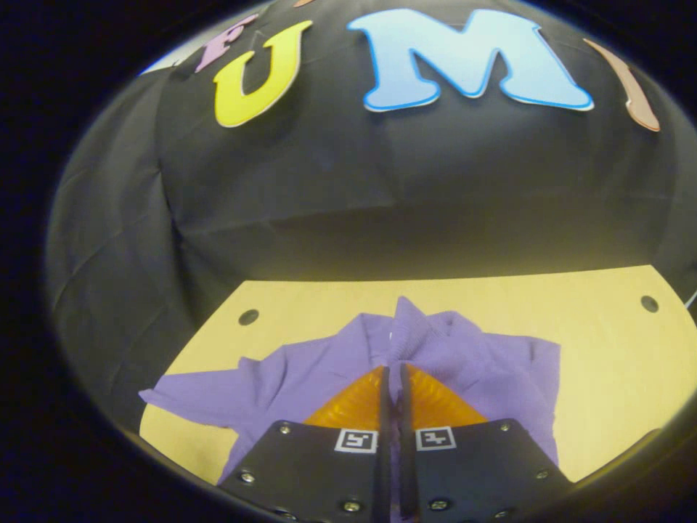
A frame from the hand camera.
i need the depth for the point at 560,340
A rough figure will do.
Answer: 9 inches
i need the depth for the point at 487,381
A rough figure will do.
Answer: 8 inches
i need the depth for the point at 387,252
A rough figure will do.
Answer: 19 inches
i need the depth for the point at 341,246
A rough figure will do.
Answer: 20 inches
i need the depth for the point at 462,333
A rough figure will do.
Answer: 11 inches
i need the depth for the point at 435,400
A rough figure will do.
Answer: 4 inches
